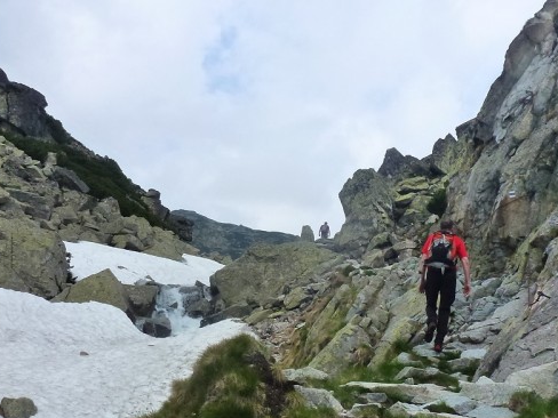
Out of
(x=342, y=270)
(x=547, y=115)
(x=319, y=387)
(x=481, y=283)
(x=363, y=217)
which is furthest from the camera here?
(x=363, y=217)

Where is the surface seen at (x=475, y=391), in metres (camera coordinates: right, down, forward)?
(3.43, 3.18, 10.26)

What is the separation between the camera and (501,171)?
27.1m

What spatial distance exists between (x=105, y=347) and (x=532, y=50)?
29.7 metres

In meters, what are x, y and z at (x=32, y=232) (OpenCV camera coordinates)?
(-13.64, 1.48, 36.09)

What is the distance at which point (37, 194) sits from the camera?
176ft

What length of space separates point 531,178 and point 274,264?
23318mm

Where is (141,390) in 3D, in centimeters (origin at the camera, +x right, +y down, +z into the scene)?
(-451, 603, 2036)

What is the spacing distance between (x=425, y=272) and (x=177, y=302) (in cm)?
2818

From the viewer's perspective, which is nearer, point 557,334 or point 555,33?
point 557,334

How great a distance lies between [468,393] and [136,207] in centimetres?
6039

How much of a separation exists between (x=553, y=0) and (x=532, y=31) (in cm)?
249

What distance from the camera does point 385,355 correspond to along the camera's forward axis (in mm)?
16931

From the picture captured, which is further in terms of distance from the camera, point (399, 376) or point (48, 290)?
point (48, 290)

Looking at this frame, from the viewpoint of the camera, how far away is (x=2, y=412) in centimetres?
1687

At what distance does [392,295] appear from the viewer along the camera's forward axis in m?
23.6

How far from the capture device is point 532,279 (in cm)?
1819

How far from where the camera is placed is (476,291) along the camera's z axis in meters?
20.7

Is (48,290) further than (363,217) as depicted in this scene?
No

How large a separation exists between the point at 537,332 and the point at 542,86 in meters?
19.2

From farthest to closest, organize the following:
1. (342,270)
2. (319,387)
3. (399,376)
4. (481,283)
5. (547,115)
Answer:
(342,270), (547,115), (481,283), (399,376), (319,387)

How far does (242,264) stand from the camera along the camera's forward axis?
43494 millimetres

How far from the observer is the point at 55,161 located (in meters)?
69.1
